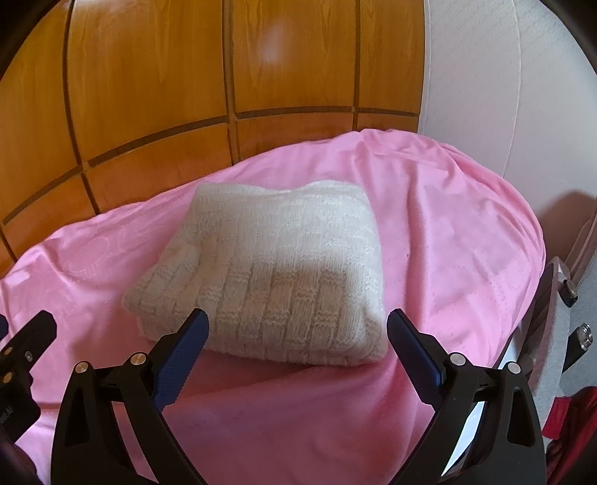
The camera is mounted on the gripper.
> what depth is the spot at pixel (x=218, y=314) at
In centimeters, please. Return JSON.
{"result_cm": 16.1}
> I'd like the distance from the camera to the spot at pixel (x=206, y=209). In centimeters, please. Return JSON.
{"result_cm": 26.7}
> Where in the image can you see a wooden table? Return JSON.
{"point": null}
